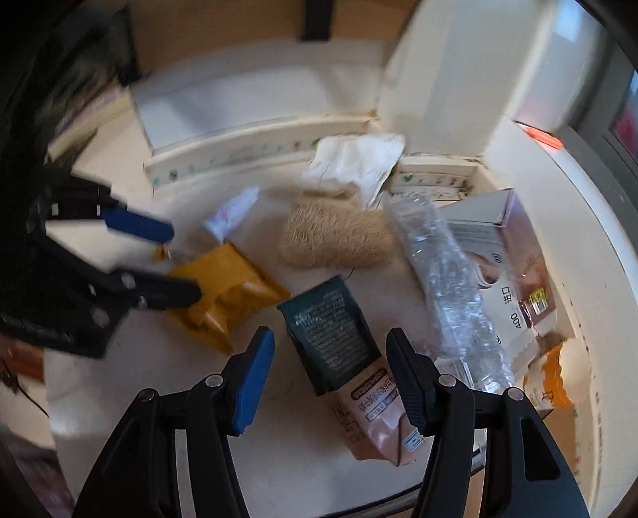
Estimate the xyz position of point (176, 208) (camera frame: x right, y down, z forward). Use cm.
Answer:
(-14.3, -5.9, 19.9)

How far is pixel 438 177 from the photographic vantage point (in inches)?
8.91

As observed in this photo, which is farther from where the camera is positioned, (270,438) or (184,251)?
(184,251)

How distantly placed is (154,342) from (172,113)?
0.229 m

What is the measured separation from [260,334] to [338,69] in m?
0.262

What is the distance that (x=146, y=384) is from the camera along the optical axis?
0.414 feet

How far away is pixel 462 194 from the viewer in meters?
0.238

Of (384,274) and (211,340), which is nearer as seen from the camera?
(211,340)

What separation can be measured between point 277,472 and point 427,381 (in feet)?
0.375

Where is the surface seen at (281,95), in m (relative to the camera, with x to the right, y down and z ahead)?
(-0.048, -0.187, 0.211)

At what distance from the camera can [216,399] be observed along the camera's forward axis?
0.221ft

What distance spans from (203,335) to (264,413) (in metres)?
0.061

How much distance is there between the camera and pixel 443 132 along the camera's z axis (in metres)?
0.195

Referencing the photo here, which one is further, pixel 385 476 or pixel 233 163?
pixel 233 163

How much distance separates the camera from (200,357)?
0.465 ft

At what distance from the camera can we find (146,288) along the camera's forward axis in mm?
93

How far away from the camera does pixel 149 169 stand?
211 mm
